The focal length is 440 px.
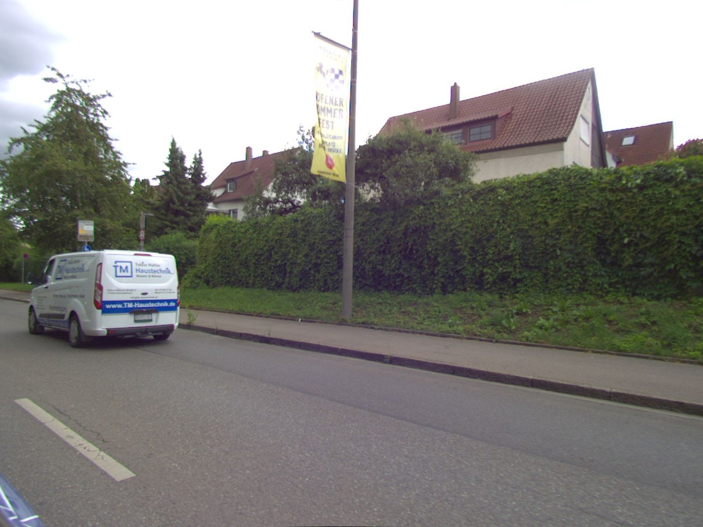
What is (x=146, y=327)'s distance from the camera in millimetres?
8000

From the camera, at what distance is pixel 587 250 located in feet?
33.0

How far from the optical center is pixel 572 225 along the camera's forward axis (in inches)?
398

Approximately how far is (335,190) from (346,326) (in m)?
8.13

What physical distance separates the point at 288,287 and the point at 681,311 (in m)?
11.8

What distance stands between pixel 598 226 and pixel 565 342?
317cm

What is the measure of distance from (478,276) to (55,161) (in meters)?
25.7

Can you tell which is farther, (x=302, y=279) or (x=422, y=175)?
(x=302, y=279)

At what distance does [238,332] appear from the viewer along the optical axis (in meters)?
10.5

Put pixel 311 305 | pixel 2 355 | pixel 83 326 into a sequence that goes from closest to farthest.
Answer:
pixel 2 355, pixel 83 326, pixel 311 305

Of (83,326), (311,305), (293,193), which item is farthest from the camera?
(293,193)

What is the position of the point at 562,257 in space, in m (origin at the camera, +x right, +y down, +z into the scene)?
(4.89, -0.15, 10.27)

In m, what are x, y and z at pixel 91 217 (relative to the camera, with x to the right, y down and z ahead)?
(-16.98, -2.91, 28.26)

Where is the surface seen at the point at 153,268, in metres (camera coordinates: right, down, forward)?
(-3.73, 0.09, 8.15)

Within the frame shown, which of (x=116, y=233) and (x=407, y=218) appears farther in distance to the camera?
(x=116, y=233)

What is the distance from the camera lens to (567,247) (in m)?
10.3

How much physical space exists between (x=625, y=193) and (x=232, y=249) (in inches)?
562

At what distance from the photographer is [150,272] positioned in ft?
26.5

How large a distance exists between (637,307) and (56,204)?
1190 inches

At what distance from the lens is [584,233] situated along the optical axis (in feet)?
33.2

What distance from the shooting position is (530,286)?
1073 centimetres

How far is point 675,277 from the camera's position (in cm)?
930

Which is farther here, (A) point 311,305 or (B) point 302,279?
(B) point 302,279
